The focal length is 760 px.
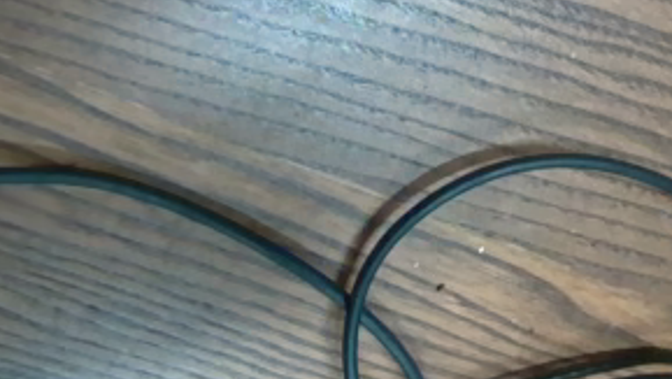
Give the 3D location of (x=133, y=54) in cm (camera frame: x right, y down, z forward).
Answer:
(-4.6, -3.1, 17.7)

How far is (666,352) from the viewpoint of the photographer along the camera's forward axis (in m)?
0.24

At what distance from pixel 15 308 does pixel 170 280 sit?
0.04 metres

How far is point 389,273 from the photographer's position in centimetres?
20.7

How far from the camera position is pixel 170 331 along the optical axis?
0.643 feet

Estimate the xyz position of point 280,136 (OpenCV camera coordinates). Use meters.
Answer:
(-0.014, -0.013, 0.190)

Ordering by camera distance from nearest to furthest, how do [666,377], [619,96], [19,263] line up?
[19,263]
[619,96]
[666,377]

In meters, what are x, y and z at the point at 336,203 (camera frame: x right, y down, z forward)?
(0.000, 0.004, 0.198)

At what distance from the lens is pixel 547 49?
20.1 cm

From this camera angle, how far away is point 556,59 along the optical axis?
202 mm

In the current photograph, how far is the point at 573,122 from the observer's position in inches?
8.20

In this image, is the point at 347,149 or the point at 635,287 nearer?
the point at 347,149

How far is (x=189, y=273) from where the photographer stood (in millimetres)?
193

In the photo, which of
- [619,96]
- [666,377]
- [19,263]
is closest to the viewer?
[19,263]

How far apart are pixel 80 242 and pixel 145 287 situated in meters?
0.02

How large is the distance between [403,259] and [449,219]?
0.055ft

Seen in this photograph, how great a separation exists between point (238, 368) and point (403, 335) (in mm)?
47

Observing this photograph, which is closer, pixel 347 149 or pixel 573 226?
pixel 347 149

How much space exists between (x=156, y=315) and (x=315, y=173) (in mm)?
54

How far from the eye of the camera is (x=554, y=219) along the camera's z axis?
21.5 centimetres

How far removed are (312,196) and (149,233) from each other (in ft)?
0.14

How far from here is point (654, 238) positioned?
0.738ft
